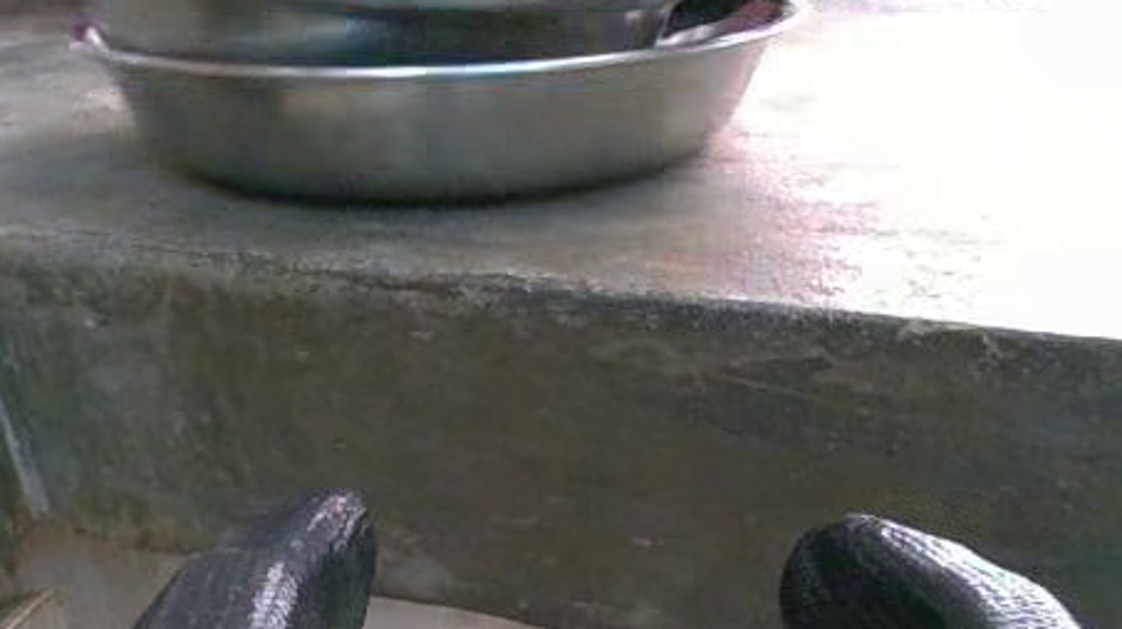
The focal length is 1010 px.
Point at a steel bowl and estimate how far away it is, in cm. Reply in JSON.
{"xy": [442, 132], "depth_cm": 19.2}
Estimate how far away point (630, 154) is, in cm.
21.5
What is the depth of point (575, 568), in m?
0.198
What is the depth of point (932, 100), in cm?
28.5
